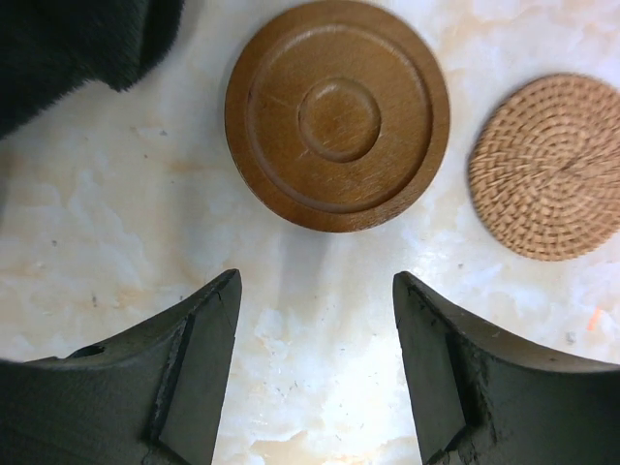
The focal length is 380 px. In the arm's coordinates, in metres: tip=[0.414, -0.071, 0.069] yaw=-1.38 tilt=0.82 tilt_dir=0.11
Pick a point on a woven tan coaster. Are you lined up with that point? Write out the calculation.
Woven tan coaster: pixel (547, 167)
Where the gripper would land, going straight down: (309, 264)
Gap right in the image ~ 0.127 m
Gap up in the image ~ 0.051 m
Image right, in the arm's axes = (cos(yaw), sin(yaw)) = (cos(-1.38), sin(-1.38)) = (0.190, -0.982)
Image up, in the arm's axes = (-sin(yaw), cos(yaw)) = (0.982, 0.190)
Move = gap right * image right + gap up * image up = 0.127 * (0.190, -0.982) + 0.051 * (0.982, 0.190) = (0.074, -0.115) m
Target = tip + move = (0.414, -0.071) + (0.074, -0.115) = (0.488, -0.186) m
Distance to move = sqrt(0.074**2 + (-0.115)**2) = 0.137 m
Lined up (within 0.02 m)? 0.137 >= 0.02, so no
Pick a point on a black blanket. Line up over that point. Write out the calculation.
Black blanket: pixel (68, 48)
Where the gripper would land, going straight down: (309, 264)
Gap right in the image ~ -0.086 m
Gap up in the image ~ 0.084 m
Image right, in the arm's axes = (cos(yaw), sin(yaw)) = (cos(-1.38), sin(-1.38)) = (0.190, -0.982)
Image up, in the arm's axes = (-sin(yaw), cos(yaw)) = (0.982, 0.190)
Move = gap right * image right + gap up * image up = -0.086 * (0.190, -0.982) + 0.084 * (0.982, 0.190) = (0.066, 0.100) m
Target = tip + move = (0.414, -0.071) + (0.066, 0.100) = (0.480, 0.029) m
Distance to move = sqrt(0.066**2 + 0.100**2) = 0.120 m
Lined up to begin with (within 0.02 m)? 0.120 >= 0.02, so no
